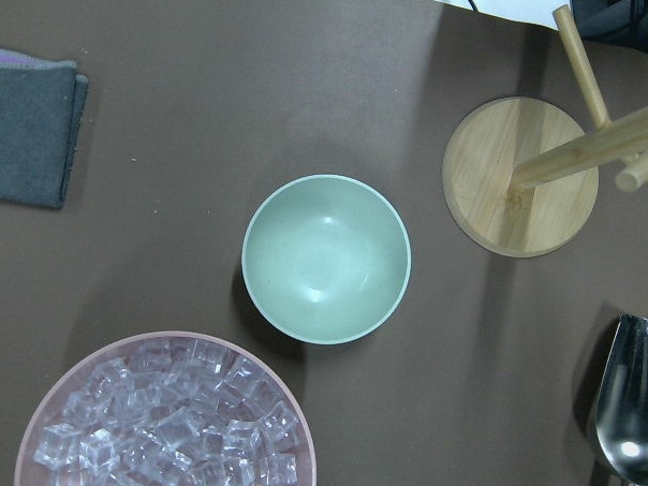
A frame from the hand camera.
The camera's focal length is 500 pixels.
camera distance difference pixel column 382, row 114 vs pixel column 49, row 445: 12 cm
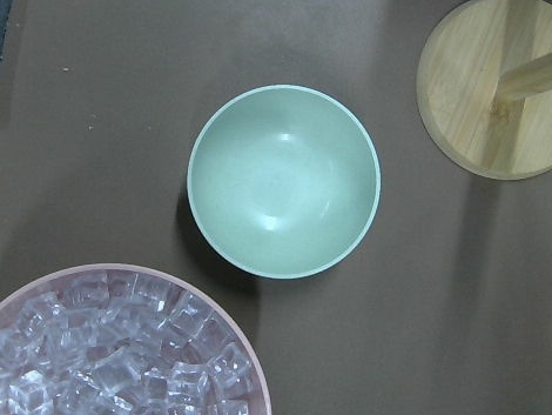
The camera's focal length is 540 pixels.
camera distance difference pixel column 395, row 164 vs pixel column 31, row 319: 9 cm
